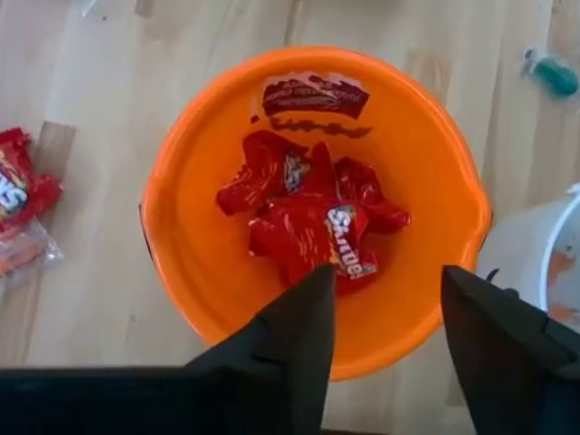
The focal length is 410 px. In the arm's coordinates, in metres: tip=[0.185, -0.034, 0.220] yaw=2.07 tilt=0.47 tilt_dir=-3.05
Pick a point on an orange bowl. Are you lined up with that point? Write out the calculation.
Orange bowl: pixel (184, 169)
Going straight down, the gripper lands at: (311, 256)
Error right in the picture ≈ -0.074 m
Error up in the picture ≈ 0.047 m
Picture right, in the arm's axes = (cos(yaw), sin(yaw)) = (cos(2.07), sin(2.07)) = (-0.479, 0.878)
Picture up, in the arm's axes = (-sin(yaw), cos(yaw)) = (-0.878, -0.479)
Move = error right × picture right + error up × picture up = -0.074 × (-0.479, 0.878) + 0.047 × (-0.878, -0.479) = (-0.006, -0.087) m
Target = tip + move = (0.185, -0.034) + (-0.006, -0.087) = (0.179, -0.121) m
Length of the move = √((-0.006)² + (-0.087)²) = 0.087 m
Lined up (within 0.02 m)? 0.087 ≥ 0.02, so no
